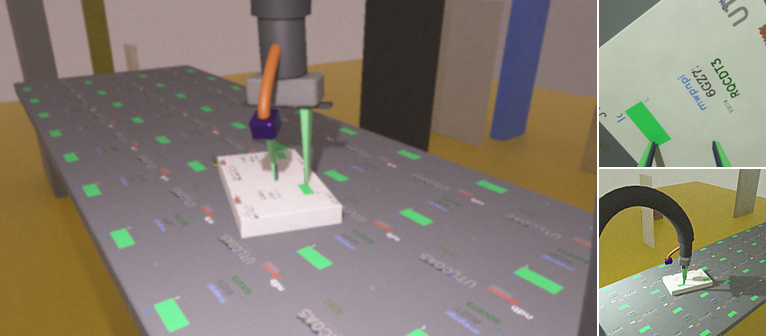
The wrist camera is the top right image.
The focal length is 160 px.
Which lies at the greater depth: the spot at (606, 133) or the spot at (616, 3)?
Answer:
the spot at (606, 133)
How far from the camera would you say the box at (695, 85) is? I need it in cm.
Answer:
10.1 cm
Say whether the spot at (610, 112) is located less than 7.4 cm from the camera that shot this.
Answer:
no
How far are the box at (695, 85) and the spot at (610, 112) from each other? I need it in cm.
Answer:
6.2 cm
From the camera, how far is the spot at (749, 103)? I need it in cm.
Answer:
10.4 cm
Report the depth value at the spot at (693, 59). I need it in cm.
Answer:
9.6 cm
Quick one: depth of the spot at (602, 66)? I need it in cm.
Answer:
10.0 cm
Need depth of the spot at (628, 93) from the camera. I need it in cm.
Answer:
10.5 cm
